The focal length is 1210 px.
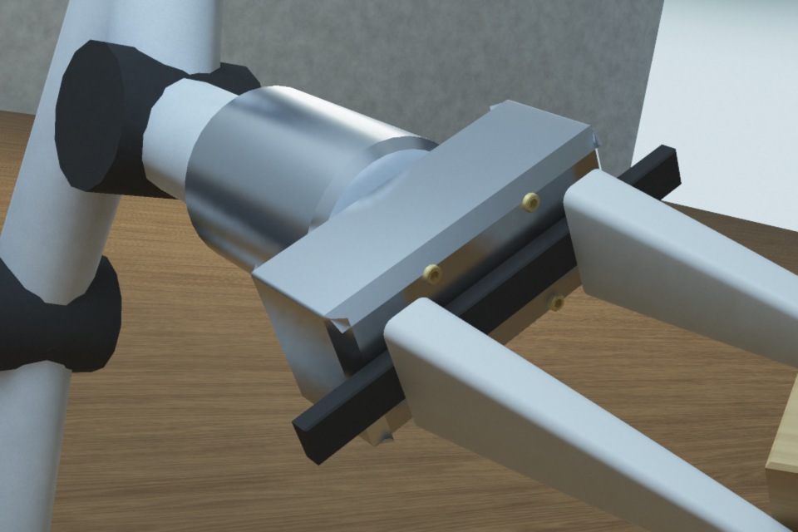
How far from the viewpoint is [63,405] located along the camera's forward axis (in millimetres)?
523

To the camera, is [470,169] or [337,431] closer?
[337,431]

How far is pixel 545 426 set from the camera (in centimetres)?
25.1

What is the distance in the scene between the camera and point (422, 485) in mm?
946

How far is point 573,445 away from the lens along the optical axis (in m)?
0.246

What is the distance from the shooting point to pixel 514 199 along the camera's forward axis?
30.6 cm

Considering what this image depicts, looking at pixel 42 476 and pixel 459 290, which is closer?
pixel 459 290

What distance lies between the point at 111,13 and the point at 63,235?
0.323 feet

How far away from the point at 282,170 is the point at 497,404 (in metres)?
0.109

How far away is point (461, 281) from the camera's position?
0.302 metres

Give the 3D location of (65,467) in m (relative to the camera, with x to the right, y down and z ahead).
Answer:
(-0.233, 0.141, 0.847)

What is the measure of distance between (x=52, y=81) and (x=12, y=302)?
91 mm

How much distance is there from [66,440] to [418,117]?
435.9 cm

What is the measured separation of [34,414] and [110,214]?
3.61 inches

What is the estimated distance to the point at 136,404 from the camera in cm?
102.6

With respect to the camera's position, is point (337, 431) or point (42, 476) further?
point (42, 476)

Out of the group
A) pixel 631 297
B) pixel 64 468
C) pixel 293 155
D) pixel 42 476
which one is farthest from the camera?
pixel 64 468

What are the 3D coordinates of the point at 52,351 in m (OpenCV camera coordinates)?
(-0.144, 0.035, 0.504)

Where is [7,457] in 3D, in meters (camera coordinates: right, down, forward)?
(-0.164, 0.080, 0.509)

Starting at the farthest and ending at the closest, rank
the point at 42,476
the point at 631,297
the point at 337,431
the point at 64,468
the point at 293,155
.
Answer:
the point at 64,468
the point at 42,476
the point at 293,155
the point at 631,297
the point at 337,431

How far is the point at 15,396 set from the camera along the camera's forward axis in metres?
0.505

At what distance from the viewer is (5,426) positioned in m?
0.507

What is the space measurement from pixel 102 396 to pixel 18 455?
0.529 m
